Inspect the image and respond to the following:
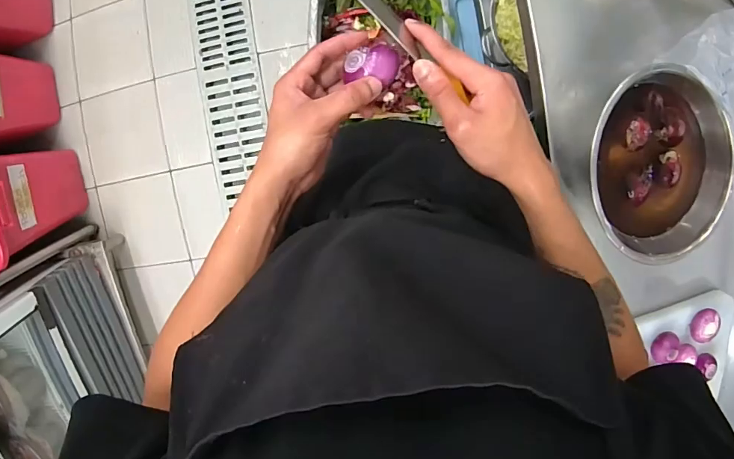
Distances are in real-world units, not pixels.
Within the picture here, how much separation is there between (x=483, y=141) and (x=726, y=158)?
417 millimetres

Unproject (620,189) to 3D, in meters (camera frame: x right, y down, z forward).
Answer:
(0.316, -0.047, 0.512)

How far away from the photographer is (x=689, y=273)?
60.2 cm

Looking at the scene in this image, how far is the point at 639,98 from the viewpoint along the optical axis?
1.588ft

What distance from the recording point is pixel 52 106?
1260mm

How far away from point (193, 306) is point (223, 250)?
0.183ft

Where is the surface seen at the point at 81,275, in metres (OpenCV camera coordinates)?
(-0.838, 0.142, 1.171)

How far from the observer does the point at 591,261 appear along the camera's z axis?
0.361m

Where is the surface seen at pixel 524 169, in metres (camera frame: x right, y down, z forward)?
(0.121, -0.045, 0.338)

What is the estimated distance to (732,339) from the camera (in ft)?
2.072

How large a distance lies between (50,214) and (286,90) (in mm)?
1111

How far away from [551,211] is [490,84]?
0.111 metres

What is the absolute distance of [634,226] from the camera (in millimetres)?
524

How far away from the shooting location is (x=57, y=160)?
1.210 metres

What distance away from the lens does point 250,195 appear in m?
0.365

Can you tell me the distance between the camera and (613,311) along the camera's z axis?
365mm
